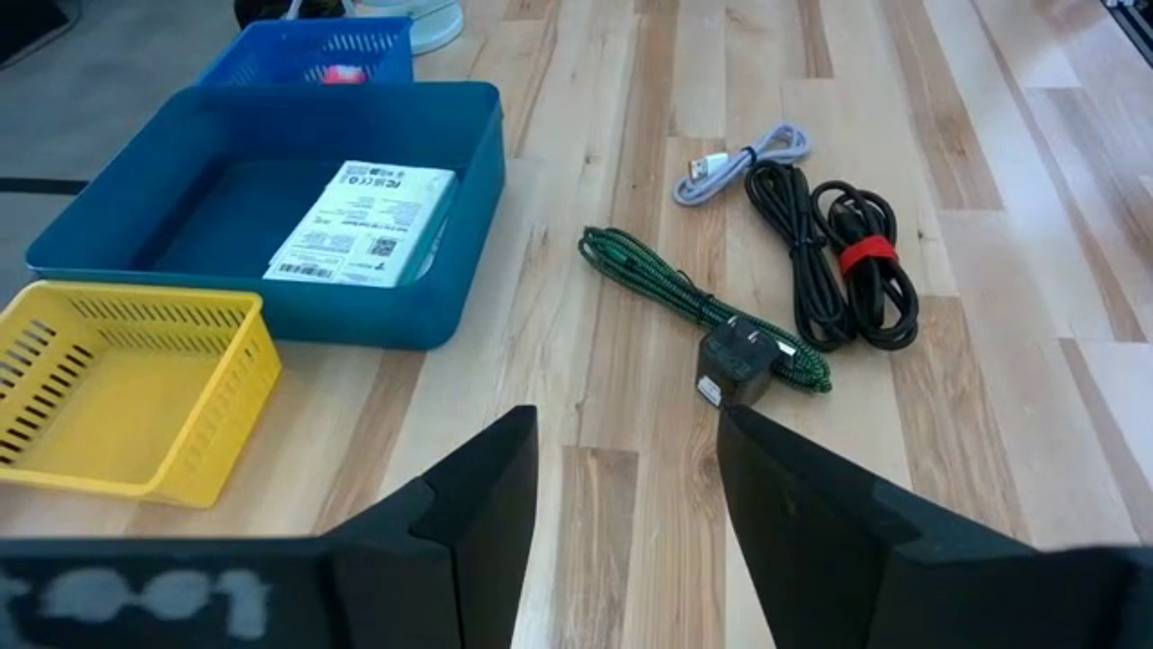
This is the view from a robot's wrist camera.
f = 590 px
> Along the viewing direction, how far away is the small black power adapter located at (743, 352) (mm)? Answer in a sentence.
The camera is separated from the small black power adapter located at (743, 352) by 286 mm.
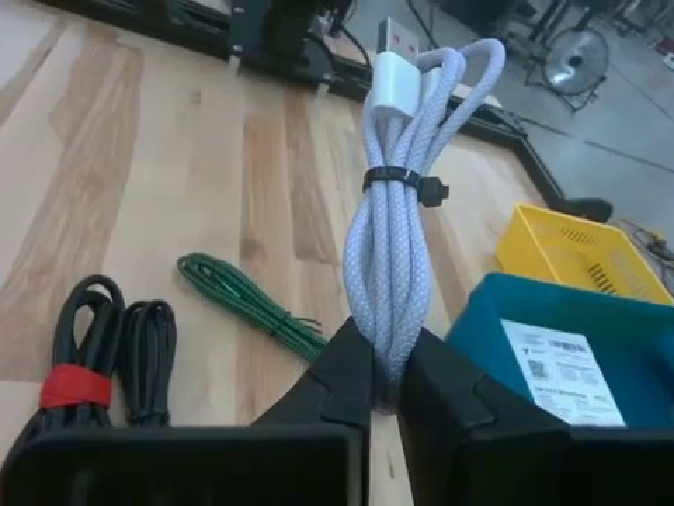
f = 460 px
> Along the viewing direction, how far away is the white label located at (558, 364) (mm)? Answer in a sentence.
The camera is separated from the white label located at (558, 364) by 335 mm.
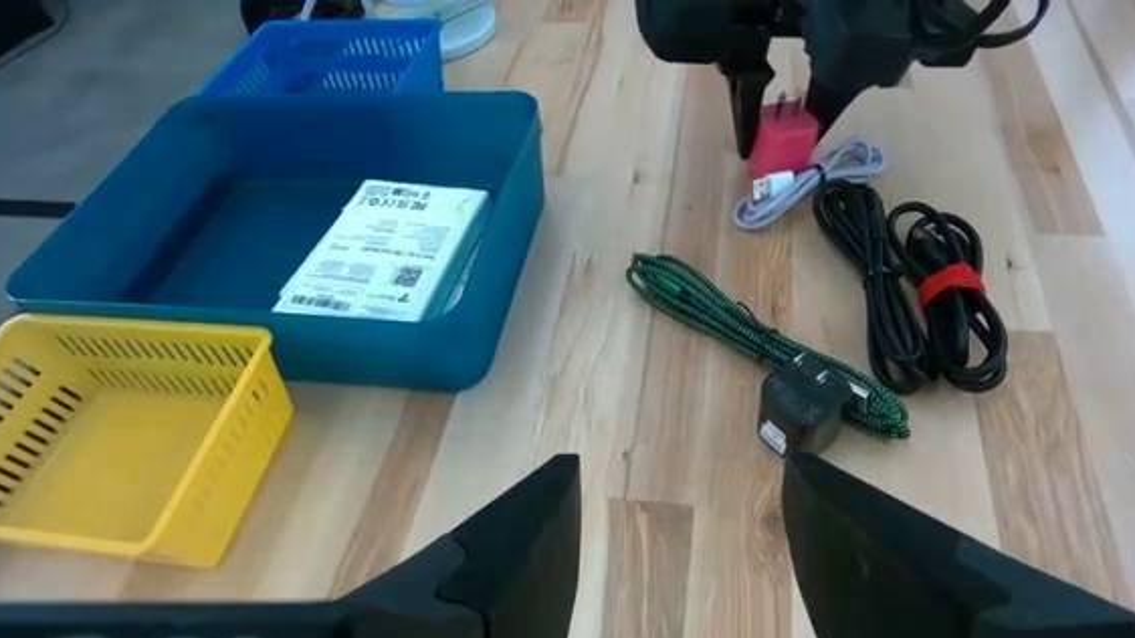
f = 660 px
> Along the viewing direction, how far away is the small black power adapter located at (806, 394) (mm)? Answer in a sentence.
The camera is separated from the small black power adapter located at (806, 394) by 284 mm.
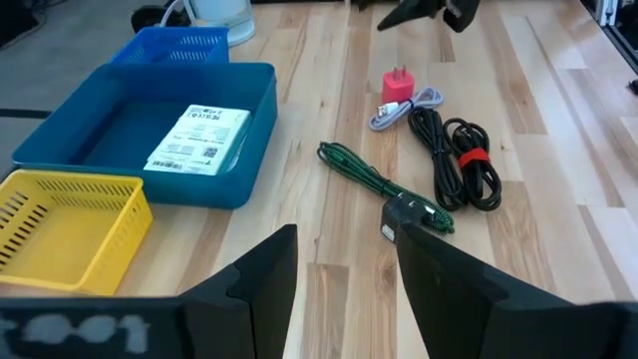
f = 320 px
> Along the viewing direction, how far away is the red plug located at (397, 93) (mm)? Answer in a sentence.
The camera is separated from the red plug located at (397, 93) by 406 mm.
